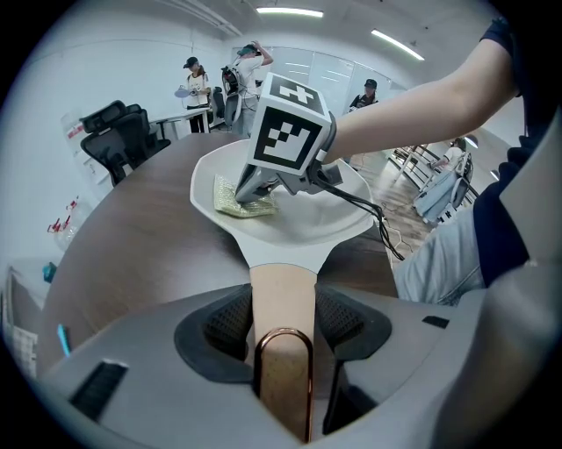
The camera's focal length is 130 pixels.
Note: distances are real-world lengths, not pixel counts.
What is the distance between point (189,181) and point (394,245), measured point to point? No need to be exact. 81 inches.
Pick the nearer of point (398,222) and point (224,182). Point (224,182).
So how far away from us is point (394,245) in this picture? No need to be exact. 55 inches.
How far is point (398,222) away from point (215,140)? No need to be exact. 96 inches.
